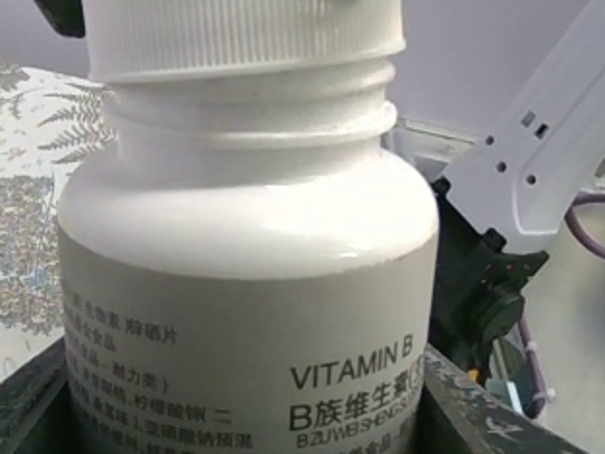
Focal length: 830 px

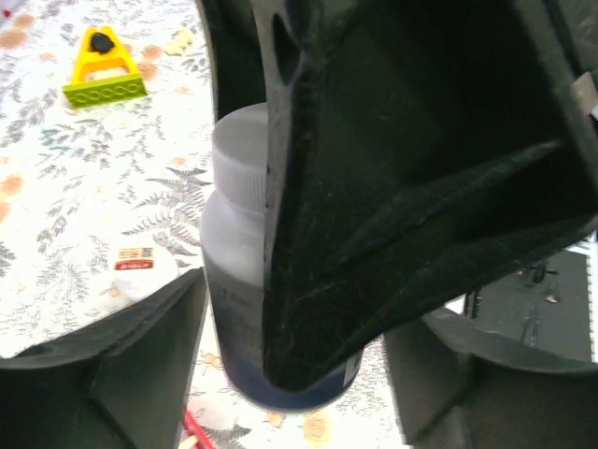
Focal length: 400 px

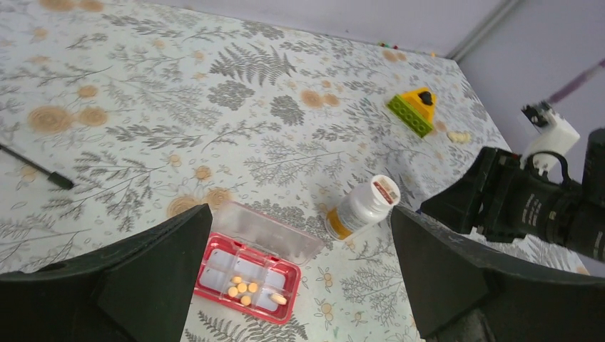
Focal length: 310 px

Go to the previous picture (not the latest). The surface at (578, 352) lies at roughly 40cm from the camera.
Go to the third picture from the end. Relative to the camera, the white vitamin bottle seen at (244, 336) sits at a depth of 9cm.
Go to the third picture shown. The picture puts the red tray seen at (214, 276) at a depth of 32cm.
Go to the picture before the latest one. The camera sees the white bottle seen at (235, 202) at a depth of 9cm.
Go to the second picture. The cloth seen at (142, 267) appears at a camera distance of 31cm.
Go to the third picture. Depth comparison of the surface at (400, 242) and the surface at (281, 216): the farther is the surface at (281, 216).
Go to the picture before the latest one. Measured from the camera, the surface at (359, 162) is 7cm away.
